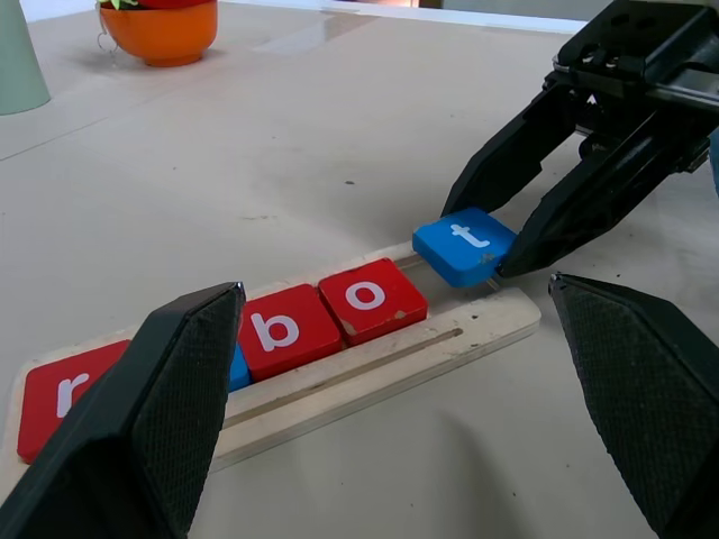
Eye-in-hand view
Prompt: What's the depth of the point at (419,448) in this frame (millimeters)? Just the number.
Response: 130

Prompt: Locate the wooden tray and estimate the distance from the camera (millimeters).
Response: (448,343), 155 mm

